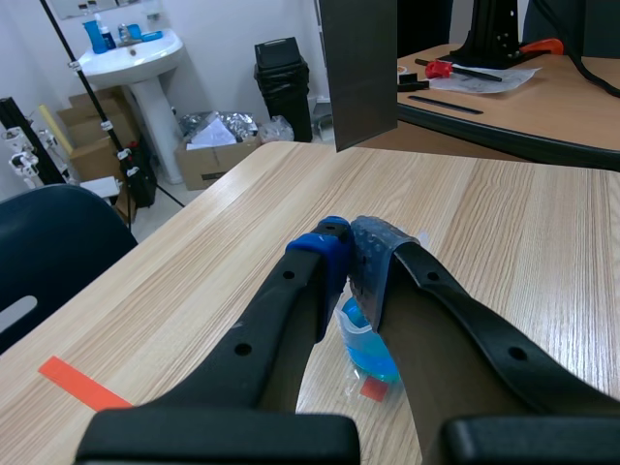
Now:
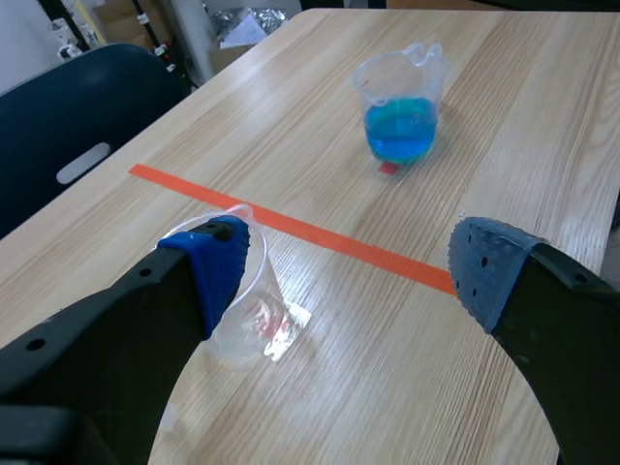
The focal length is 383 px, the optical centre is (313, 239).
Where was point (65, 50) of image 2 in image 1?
[18, 158]
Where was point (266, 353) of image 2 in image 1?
out of view
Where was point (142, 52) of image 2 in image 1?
[82, 195]
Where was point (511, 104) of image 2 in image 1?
[510, 287]
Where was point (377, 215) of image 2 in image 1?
out of view
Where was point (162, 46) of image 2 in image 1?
[125, 150]
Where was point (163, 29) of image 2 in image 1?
[129, 130]
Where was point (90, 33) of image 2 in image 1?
[50, 138]
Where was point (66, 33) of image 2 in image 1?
[21, 141]
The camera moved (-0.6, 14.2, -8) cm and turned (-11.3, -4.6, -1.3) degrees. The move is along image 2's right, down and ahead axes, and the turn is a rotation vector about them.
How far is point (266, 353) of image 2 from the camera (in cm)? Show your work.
In image 1: out of view, so can't triangulate
Depth ≈ 30.2 cm
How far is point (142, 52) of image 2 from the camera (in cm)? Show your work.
In image 1: (82, 195)
Lens distortion: small
Without the rotation = (82, 195) rotated by (11.3, 4.6, 1.3) degrees = (115, 114)
Disparity in y = 114 - 52 = 62 px
Pixels from centre = 114 - 239 = -125 px
Depth = (focal length * move down - pixels from centre * move ahead) / disparity = (383 * 14.2 - (-125) * (-8)) / 62 = (5438.6 - 1000) / 62 = 4438.6 / 62 = 71.6 cm
